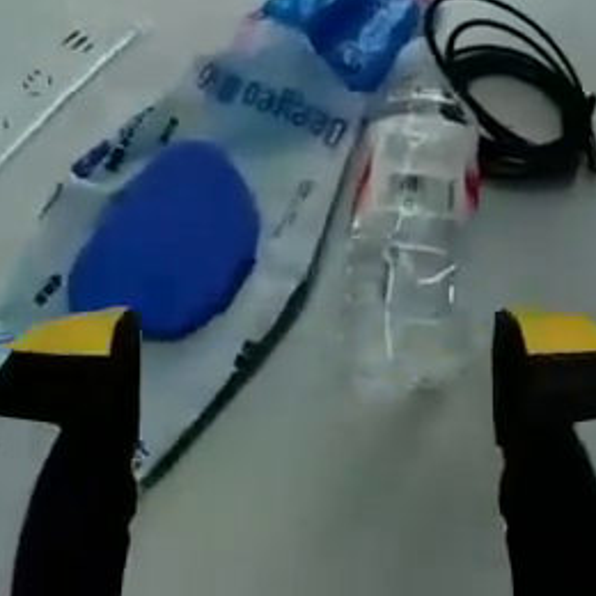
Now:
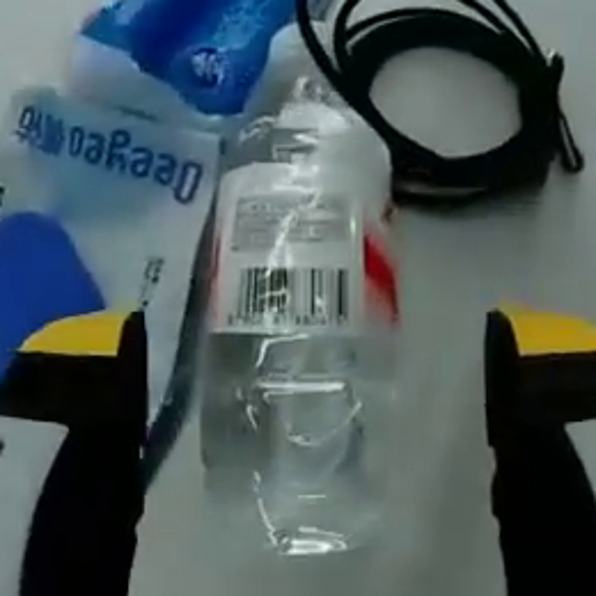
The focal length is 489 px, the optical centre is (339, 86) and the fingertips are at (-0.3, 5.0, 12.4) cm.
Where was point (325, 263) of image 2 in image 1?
[442, 175]
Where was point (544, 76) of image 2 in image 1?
[582, 105]
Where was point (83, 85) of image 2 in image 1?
[261, 55]
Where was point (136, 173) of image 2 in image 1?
[295, 122]
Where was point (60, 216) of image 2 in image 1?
[227, 146]
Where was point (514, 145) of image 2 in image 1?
[556, 146]
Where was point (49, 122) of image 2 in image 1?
[226, 78]
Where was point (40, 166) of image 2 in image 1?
[212, 109]
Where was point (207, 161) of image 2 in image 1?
[351, 120]
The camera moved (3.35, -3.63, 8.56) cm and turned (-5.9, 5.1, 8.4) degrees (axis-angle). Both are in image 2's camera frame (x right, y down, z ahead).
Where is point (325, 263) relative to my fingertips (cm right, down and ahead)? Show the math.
Same point in image 1: (442, 175)
Lens distortion: small
Corrected for the turn = (442, 175) rotated by (5.9, -5.1, -8.4) degrees = (404, 111)
Shift in y = 111 - 263 = -152 px
Pixels from centre = 111 - 86 = 25 px
Depth = (focal length · move down - pixels from centre · move ahead) / shift = (489 · (-3.63) - 25 · 8.56) / (-152) = (-1775.07 - 214) / (-152) = -1989.07 / (-152) = 13.1 cm
Right of the camera ≈ -0.4 cm
Down from the camera ≈ 5.0 cm
Offset = (right, down, depth) - fingertips = (-0.4, 5.0, 13.1) - (-0.3, 5.0, 12.4) = (-0.1, 0.0, 0.7) cm
Between the fingers? maybe
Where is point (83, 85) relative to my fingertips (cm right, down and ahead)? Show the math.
Same point in image 1: (261, 55)
Lens distortion: too large to triangulate
Depth by eye ≈ 18.4 cm
Right of the camera ≈ -10.6 cm
Down from the camera ≈ 0.0 cm
Offset = (right, down, depth) - fingertips = (-10.6, 0.0, 18.4) - (-0.3, 5.0, 12.4) = (-10.3, -5.0, 6.0) cm
Between the fingers? no
